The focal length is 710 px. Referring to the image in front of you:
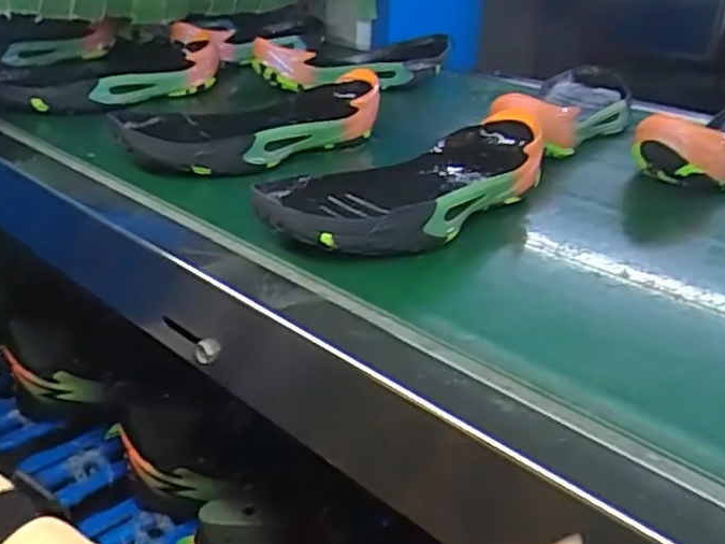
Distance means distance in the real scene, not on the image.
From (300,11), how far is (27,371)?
708 mm

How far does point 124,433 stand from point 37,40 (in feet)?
1.792

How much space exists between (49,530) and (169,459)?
20.66 inches

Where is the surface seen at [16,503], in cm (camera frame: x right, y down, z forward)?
(-13.4, 9.0, 27.6)

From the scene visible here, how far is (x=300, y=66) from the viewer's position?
887 mm

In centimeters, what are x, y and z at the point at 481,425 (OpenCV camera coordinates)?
(5.5, 7.1, 33.2)

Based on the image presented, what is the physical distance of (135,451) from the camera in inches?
30.95

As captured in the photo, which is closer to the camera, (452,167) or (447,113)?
(452,167)

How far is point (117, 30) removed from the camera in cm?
110.3

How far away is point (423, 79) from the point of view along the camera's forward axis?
38.02 inches

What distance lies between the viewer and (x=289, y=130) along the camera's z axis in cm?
65.5

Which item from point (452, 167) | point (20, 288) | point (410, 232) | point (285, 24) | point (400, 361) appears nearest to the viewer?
point (400, 361)

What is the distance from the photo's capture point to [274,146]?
0.646m

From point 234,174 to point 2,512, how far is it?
39.4cm

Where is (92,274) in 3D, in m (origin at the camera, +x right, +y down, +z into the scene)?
(-0.214, 0.002, 0.563)

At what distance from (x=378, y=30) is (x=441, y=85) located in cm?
32.6

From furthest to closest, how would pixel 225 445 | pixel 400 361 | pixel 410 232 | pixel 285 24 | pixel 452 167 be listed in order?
pixel 285 24
pixel 225 445
pixel 452 167
pixel 410 232
pixel 400 361

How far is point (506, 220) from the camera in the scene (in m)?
0.589

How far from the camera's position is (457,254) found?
0.532 metres

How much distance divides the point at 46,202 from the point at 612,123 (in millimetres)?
576

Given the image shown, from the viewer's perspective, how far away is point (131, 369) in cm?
90.9

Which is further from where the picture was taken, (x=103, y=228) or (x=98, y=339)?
(x=98, y=339)

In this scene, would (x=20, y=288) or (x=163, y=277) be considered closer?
(x=163, y=277)
